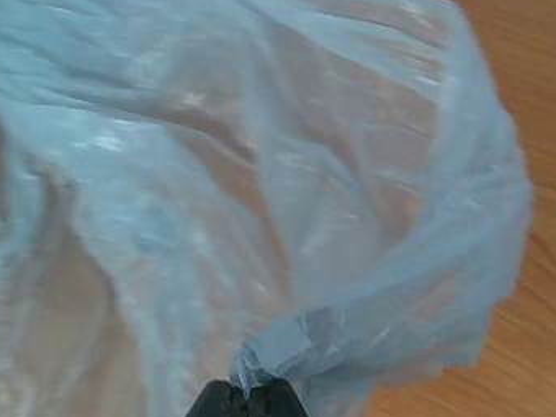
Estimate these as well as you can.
Point column 0, row 197 appears at a camera distance of two hundred thirty-eight millimetres.
In the real scene, point column 530, row 399 and the trash bag near column 98, row 159 are separated by one hundred seventy-eight millimetres, point to point.
From the viewpoint of this photo, the trash bag near column 98, row 159 is two hundred thirty-one millimetres away.
The camera is separated from point column 411, row 174 by two hundred thirty-three millimetres.
The image puts point column 450, row 120 at a depth of two hundred thirty-four millimetres.
The 3D distance between point column 450, row 120 and point column 0, row 197 comes to one hundred seventy millimetres.
The distance from the camera to point column 530, row 399 is two hundred thirty-five millimetres.
